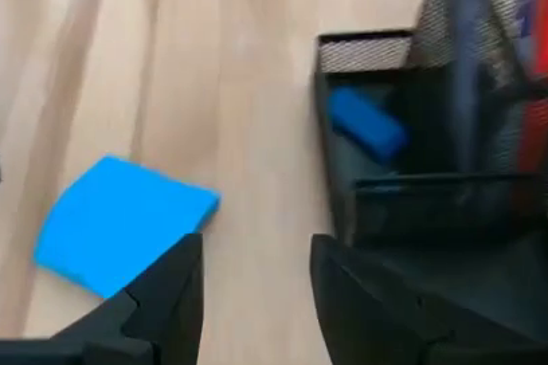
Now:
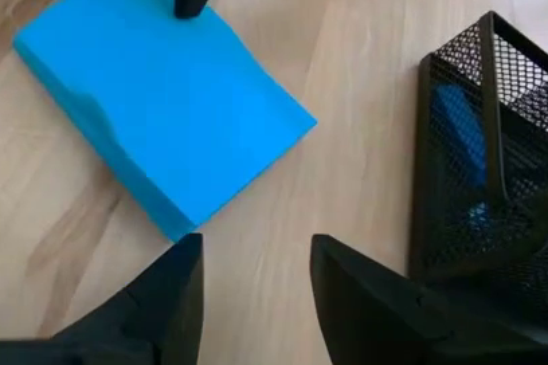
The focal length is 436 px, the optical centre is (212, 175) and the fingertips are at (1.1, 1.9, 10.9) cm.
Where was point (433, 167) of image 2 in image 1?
[339, 152]
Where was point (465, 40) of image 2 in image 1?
[328, 55]
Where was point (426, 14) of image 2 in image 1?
[312, 32]
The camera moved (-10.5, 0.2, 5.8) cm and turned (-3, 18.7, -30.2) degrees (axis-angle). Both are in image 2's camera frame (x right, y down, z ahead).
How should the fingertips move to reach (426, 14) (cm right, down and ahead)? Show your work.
Same point in image 1: (312, 32)
Lens distortion: small
With the camera's turn undone = (312, 32) rotated by (3, -18.7, 30.2) degrees = (237, 46)
Shift in x = 237 - 426 = -189 px
Pixels from centre = 237 - 212 = 25 px
Depth = (focal length * move right - pixels from centre * move ahead) / shift = (436 * (-10.5) - 25 * 5.8) / (-189) = (-4578 - 145) / (-189) = -4723 / (-189) = 25.0 cm
Right of the camera ~ 12.4 cm
Down from the camera ~ -9.4 cm
From the fingertips = (right, down, depth) - fingertips = (12.4, -9.4, 25.0) - (1.1, 1.9, 10.9) = (11.3, -11.3, 14.1) cm
Would closing now pinch that exact spot? no
